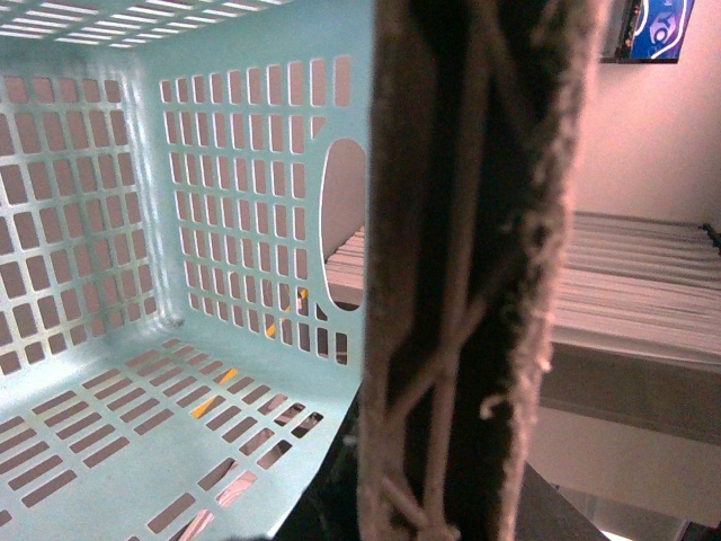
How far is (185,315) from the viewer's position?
0.357m

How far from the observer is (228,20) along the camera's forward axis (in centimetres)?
23.9

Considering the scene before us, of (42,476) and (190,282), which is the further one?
(190,282)

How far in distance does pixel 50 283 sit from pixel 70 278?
1.3cm

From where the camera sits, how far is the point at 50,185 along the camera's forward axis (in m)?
0.267

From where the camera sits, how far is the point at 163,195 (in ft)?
1.061

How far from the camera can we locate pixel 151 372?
1.013ft

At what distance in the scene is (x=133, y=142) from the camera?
303 mm

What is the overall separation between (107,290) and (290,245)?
14.4 cm

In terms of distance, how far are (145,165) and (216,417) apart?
18.0 cm

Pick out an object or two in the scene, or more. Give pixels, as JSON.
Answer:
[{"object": "handle", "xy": [344, 221]}]

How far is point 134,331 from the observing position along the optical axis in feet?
1.109

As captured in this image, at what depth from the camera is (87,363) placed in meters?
0.310

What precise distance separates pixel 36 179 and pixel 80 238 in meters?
0.046

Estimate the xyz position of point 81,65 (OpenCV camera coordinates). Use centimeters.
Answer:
(-16.9, -12.8, 27.0)

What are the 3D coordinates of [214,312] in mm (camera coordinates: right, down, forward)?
(-112, 28, 346)
